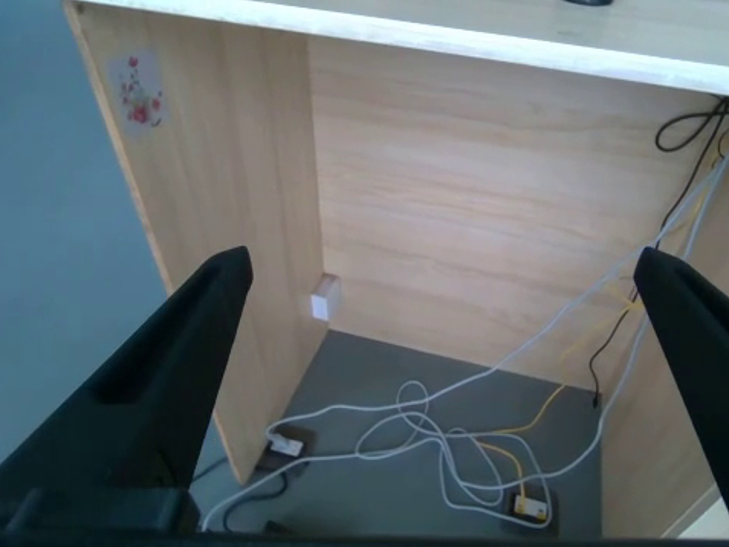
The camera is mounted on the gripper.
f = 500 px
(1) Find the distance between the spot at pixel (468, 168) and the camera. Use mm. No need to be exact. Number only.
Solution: 1018
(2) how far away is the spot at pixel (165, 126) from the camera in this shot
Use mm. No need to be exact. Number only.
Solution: 595
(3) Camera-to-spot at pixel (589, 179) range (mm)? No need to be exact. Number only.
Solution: 958
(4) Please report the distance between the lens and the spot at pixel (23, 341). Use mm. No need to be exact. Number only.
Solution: 1473
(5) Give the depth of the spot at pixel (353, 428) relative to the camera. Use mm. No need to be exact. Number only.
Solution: 1266
